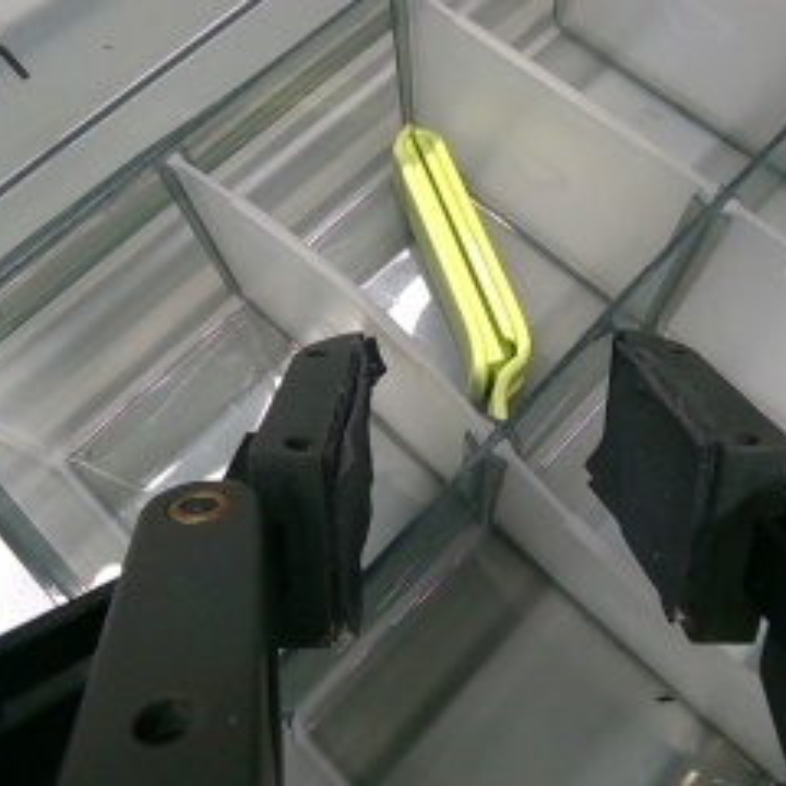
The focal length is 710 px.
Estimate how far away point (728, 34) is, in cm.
13.5
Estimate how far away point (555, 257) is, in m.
0.14
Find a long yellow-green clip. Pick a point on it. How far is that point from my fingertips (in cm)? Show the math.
Where the fingertips would meet: pixel (505, 405), depth ≈ 11.2 cm
Long yellow-green clip: pixel (473, 289), depth ≈ 12.6 cm
Ahead = object depth - fingertip depth = 12.6 - 11.2 = 1.4 cm
Right of the fingertips ≈ -0.4 cm
Down from the fingertips ≈ -2.0 cm
Total distance = √(ahead² + right² + down²) = √(1.4² + (-0.4)² + (-2.0)²) = 2.5 cm
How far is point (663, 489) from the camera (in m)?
0.08
